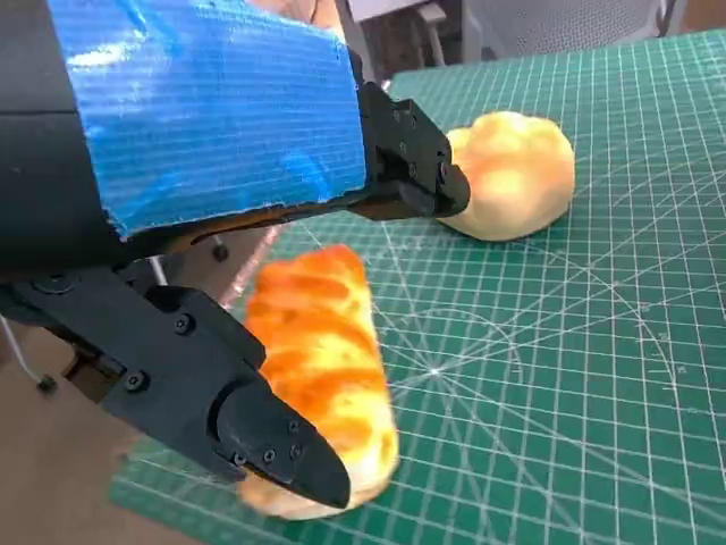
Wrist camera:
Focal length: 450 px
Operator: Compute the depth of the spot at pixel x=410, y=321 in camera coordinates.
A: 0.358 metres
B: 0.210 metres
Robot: B
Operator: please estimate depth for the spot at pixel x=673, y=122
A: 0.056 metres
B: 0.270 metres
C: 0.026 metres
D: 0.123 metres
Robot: B
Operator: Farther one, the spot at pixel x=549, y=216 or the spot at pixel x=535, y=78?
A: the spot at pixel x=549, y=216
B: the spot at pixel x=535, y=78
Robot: B
